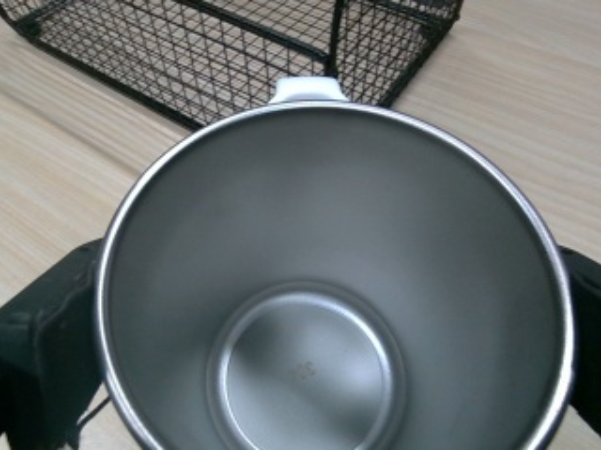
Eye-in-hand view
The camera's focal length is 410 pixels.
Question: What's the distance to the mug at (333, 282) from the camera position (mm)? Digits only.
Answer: 109

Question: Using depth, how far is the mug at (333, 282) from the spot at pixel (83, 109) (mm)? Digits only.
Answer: 274

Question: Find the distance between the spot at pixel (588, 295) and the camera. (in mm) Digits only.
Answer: 69

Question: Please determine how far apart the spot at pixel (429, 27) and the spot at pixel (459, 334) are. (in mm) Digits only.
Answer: 310

